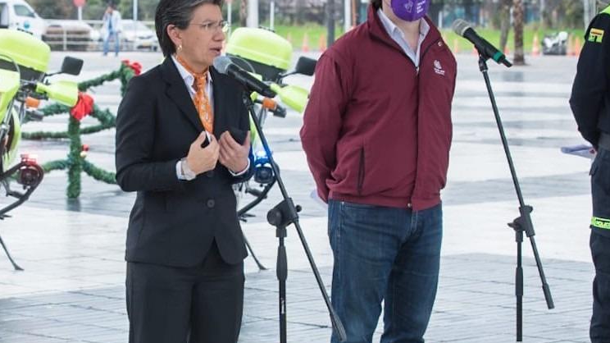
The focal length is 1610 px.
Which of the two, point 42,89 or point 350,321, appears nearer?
point 350,321

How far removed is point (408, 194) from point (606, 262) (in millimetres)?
1070

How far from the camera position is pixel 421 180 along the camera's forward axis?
552 cm

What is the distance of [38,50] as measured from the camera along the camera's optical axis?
1064 centimetres

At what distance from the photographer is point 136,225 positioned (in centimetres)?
495

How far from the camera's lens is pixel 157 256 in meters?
4.86

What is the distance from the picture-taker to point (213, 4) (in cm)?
495

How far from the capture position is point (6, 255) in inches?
414

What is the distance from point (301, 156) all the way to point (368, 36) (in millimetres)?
11899

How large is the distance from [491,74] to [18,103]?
2954cm

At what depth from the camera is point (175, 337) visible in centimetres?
491

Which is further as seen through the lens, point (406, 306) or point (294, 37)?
point (294, 37)

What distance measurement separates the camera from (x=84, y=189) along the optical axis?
47.8 feet

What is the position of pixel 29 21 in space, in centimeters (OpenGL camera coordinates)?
(-883, 479, -5193)

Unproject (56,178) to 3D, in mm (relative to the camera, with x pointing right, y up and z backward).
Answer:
(-2390, -66, -15591)

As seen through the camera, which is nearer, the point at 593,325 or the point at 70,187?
the point at 593,325

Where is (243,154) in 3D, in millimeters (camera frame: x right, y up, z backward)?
(-185, 50, -4835)

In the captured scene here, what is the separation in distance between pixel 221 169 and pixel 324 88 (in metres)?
0.75

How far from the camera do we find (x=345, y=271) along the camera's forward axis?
5585mm

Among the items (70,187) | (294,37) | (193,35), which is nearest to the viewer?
(193,35)

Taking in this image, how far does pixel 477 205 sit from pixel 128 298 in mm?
8447

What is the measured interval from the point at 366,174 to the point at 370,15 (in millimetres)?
564

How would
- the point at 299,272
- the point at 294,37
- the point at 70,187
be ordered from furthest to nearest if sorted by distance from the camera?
1. the point at 294,37
2. the point at 70,187
3. the point at 299,272
